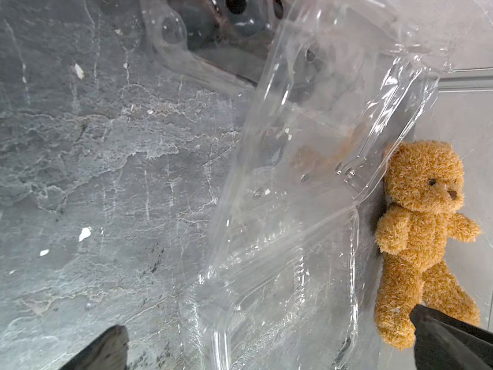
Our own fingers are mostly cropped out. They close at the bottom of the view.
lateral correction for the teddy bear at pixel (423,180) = right
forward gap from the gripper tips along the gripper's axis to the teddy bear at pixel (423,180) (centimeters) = 34.1
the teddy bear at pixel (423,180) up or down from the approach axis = down
